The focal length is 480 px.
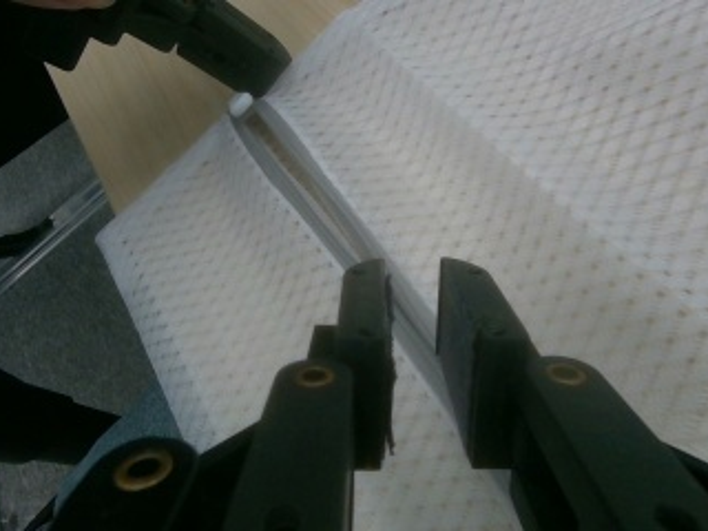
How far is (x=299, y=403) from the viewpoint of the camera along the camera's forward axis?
2.52 inches

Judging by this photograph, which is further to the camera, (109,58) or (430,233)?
(109,58)

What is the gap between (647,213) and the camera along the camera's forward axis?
0.476 feet

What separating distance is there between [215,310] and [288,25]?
14.3cm

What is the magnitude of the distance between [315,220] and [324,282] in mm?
26

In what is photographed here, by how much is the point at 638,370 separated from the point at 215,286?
0.148m

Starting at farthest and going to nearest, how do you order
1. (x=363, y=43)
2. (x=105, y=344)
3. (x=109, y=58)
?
(x=105, y=344) → (x=109, y=58) → (x=363, y=43)

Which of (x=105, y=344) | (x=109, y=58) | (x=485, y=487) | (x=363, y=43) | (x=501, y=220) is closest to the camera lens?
(x=485, y=487)

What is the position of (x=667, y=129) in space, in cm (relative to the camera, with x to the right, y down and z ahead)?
(10.0, -4.3, 14.9)

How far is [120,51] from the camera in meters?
0.269

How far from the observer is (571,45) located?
0.172m

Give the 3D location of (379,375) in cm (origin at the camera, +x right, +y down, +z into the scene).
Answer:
(0.4, 1.7, 7.5)

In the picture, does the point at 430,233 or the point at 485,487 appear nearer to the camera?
the point at 485,487

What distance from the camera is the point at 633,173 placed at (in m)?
0.150

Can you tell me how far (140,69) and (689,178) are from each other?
0.842 feet

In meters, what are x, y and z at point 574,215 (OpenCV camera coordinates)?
(0.071, -0.016, 0.153)

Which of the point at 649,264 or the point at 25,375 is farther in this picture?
the point at 25,375

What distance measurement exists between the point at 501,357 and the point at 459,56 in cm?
15.5

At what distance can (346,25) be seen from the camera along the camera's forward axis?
215 millimetres

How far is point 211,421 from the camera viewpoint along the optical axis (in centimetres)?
17.1

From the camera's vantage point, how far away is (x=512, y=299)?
5.96 inches

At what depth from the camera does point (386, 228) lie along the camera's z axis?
0.574ft

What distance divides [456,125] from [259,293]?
0.321ft
